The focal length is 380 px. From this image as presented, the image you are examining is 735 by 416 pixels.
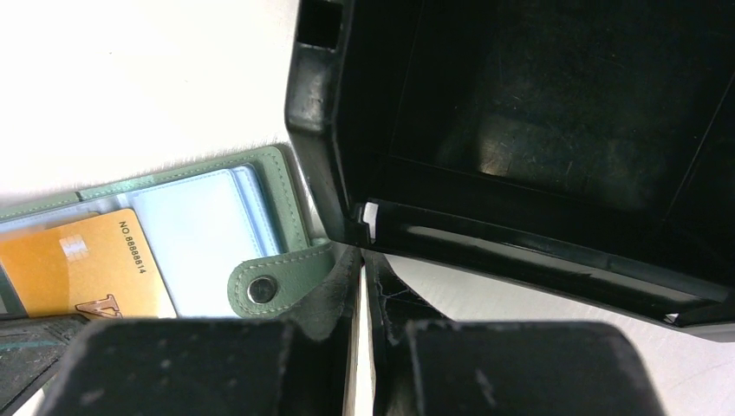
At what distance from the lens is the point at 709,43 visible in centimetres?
11.3

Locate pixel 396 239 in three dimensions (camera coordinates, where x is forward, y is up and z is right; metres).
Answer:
(0.109, -0.009, 0.009)

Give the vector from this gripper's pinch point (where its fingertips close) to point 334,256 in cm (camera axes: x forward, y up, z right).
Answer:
(0.3, -0.3, -1.1)

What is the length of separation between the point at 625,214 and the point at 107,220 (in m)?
0.207

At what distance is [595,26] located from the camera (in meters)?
0.117

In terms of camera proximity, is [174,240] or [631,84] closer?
[631,84]

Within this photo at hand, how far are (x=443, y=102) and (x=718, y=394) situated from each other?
15.2 centimetres

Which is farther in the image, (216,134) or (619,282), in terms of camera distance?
(216,134)

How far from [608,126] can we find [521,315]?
3.02 inches

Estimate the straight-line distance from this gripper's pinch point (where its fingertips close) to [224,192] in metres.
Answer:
0.063

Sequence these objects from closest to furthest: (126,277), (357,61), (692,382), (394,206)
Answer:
(357,61), (394,206), (692,382), (126,277)

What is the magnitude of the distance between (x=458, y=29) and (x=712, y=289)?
0.102 metres

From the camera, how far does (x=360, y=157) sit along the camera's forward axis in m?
0.091

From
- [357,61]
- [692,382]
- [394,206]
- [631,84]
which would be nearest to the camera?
[357,61]

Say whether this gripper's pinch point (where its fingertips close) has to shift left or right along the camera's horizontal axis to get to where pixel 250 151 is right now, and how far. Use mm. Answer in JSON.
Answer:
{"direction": "left", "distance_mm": 45}

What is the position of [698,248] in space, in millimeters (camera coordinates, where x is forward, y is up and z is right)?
(111, -12, 99)

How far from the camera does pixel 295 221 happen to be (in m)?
0.155

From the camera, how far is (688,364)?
0.461 feet

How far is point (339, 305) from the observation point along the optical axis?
0.280ft

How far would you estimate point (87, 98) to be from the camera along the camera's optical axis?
0.158 m

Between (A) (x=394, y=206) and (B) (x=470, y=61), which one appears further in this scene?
(B) (x=470, y=61)

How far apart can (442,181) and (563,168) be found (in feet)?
0.144

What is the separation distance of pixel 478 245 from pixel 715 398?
125 mm

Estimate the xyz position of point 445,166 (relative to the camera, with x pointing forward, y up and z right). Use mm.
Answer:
(137, 16, 29)

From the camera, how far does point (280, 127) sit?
0.146 metres

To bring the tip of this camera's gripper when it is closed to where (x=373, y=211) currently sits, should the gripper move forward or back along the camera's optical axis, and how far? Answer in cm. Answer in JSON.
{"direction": "back", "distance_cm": 4.9}

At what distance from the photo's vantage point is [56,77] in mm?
158
